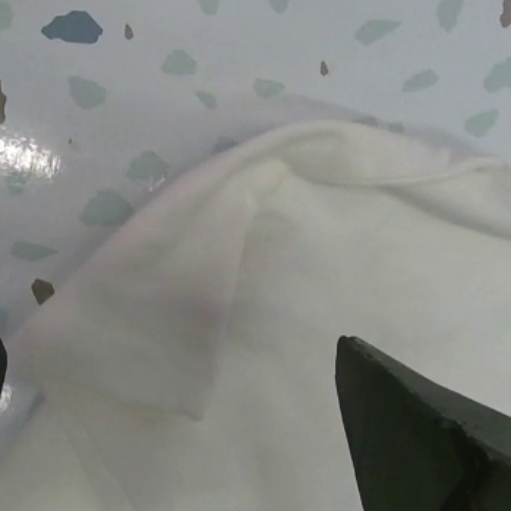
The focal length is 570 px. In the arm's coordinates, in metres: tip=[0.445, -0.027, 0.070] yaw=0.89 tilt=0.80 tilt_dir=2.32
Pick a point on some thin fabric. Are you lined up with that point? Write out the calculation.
Thin fabric: at (179, 470)
Going straight down, the gripper lands at: (150, 315)
Offset right in the picture ≈ 0.010 m
Offset up in the picture ≈ -0.059 m
Picture right, in the arm's axes = (cos(yaw), sin(yaw)) = (cos(0.89), sin(0.89)) = (0.629, 0.777)
Picture up, in the arm's axes = (-sin(yaw), cos(yaw)) = (-0.777, 0.629)
Move = offset right · picture right + offset up · picture up = 0.010 · (0.629, 0.777) + (-0.059) · (-0.777, 0.629) = (0.052, -0.029) m
Goal = tip + move = (0.445, -0.027) + (0.052, -0.029) = (0.497, -0.056) m
Distance to move = √(0.052² + (-0.029)²) = 0.060 m
Lined up (within 0.02 m)? 0.060 ≥ 0.02, so no
